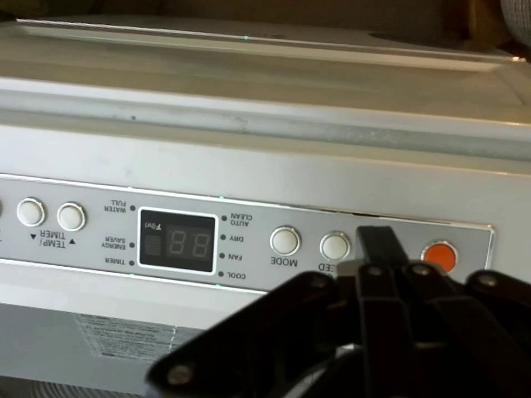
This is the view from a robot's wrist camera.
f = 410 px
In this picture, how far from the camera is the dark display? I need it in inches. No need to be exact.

8 inches

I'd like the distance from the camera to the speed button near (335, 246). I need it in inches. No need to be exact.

8 inches

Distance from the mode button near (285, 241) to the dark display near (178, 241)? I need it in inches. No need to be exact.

2 inches

